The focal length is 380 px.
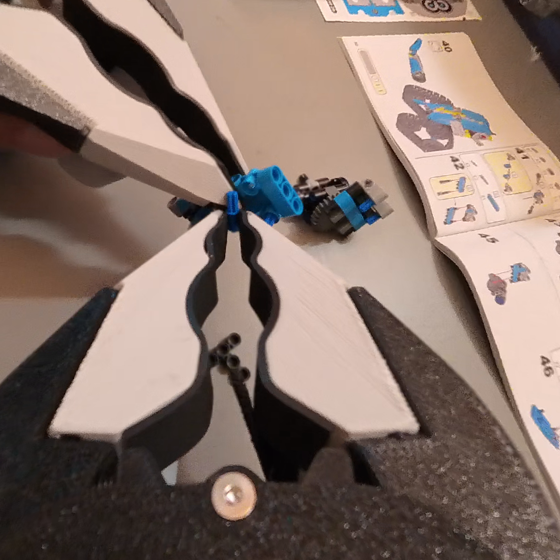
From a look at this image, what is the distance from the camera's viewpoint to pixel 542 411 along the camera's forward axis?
0.247 m

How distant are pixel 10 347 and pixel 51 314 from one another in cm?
2.3

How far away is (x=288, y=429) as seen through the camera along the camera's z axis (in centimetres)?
7.3

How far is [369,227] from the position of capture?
25.6cm

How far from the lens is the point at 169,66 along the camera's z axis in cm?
13.1

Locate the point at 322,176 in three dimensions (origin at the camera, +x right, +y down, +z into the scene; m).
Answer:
(0.026, -0.072, 0.258)

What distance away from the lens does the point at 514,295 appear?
0.255 meters

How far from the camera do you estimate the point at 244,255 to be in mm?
130

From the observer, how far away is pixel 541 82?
36.0 cm

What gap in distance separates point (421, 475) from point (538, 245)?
26.2 centimetres

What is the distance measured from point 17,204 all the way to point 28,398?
0.172m

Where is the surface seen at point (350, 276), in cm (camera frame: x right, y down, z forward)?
(4.1, -0.4, 24.1)

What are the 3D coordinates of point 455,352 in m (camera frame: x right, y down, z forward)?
(0.102, 0.041, 0.246)

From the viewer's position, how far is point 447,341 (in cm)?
24.6

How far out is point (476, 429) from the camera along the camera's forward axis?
0.070m

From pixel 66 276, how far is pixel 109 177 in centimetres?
7.3
